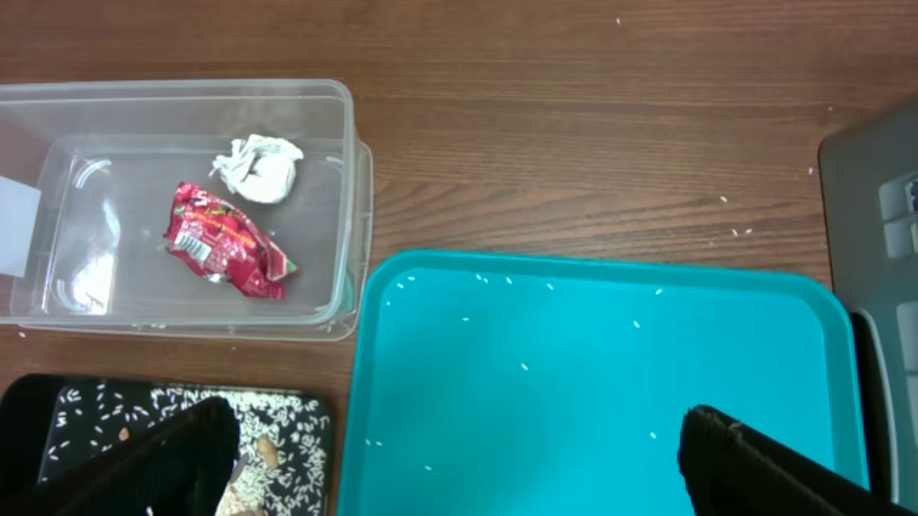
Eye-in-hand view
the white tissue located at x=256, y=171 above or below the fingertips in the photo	above
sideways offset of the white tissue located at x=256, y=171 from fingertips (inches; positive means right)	-7
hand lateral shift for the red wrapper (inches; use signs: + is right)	-8
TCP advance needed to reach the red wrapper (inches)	12
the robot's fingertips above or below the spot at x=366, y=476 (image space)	above
